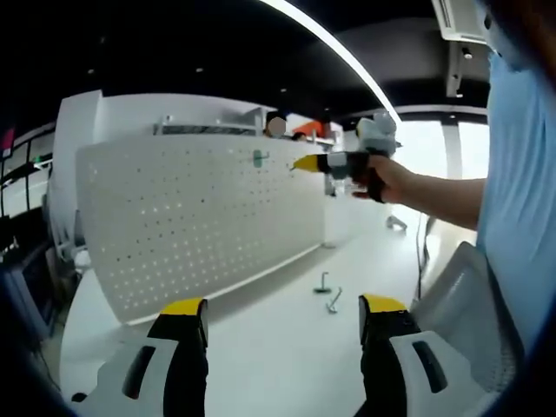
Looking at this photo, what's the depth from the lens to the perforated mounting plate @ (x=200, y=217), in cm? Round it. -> Somewhere near 36 cm.
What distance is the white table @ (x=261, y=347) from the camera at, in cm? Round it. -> Roughly 25 cm from the viewpoint.
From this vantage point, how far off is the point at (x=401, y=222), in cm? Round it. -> Roughly 77 cm from the viewpoint.
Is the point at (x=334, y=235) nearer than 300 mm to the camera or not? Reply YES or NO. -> NO.
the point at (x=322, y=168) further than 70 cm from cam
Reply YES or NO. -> NO.
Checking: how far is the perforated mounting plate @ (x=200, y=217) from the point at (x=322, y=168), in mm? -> About 261 mm.
